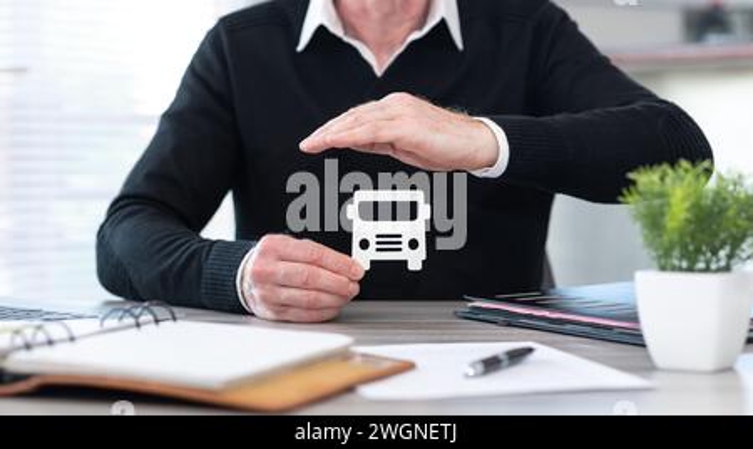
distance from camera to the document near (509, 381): 147.0 cm
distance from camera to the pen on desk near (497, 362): 151.2 cm
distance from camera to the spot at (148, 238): 215.6 cm
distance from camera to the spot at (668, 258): 150.3 cm
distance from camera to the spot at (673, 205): 147.6 cm
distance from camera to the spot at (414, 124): 188.6 cm
